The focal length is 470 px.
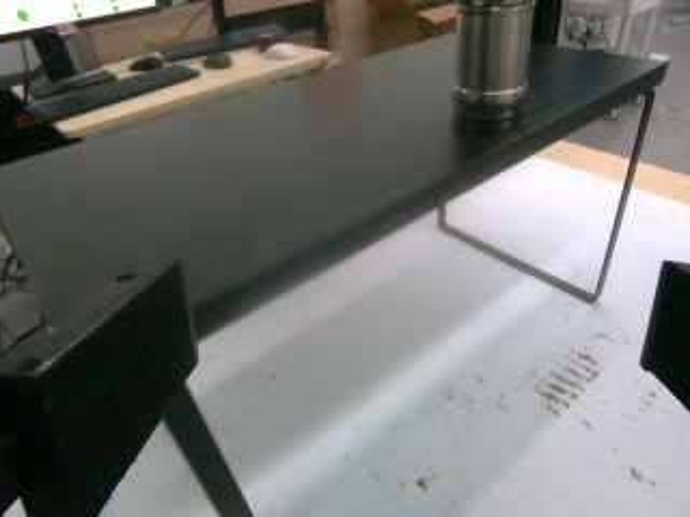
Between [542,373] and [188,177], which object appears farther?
[542,373]

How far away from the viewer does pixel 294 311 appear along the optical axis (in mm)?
473

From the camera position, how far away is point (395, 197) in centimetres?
20.2

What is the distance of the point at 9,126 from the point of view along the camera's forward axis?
7.286 feet

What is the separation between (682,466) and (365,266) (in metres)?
0.327

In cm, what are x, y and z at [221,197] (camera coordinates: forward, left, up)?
(22.1, 5.7, 2.9)

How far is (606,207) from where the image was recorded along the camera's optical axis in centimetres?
56.3

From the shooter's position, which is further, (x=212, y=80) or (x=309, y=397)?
(x=212, y=80)

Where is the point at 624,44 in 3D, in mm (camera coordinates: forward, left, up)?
(2426, -1507, 1159)

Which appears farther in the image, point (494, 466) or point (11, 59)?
point (11, 59)

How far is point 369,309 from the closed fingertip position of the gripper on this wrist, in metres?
0.353

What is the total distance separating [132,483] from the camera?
1.126 feet

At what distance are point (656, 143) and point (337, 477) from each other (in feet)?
8.036

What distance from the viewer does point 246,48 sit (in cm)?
160.8

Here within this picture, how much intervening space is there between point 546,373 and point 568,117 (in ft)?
0.705

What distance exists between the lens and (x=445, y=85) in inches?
12.59

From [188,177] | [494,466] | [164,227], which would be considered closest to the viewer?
[164,227]

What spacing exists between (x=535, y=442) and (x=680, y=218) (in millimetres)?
375

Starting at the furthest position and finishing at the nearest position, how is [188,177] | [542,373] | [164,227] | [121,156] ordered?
[542,373], [121,156], [188,177], [164,227]

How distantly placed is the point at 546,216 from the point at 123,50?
2.168 meters

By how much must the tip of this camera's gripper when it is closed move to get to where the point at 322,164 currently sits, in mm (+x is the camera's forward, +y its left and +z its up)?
(124, 27, 55)

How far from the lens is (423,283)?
1.595ft

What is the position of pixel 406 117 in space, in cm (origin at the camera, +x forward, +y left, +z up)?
(27.7, -3.7, 8.4)

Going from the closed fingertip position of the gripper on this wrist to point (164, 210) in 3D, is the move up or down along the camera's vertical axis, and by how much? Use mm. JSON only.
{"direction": "up", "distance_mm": 30}

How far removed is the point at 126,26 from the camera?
209.0 centimetres

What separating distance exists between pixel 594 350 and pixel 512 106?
246mm

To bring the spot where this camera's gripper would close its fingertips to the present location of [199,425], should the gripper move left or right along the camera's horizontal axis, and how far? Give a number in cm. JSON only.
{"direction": "left", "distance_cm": 7.1}
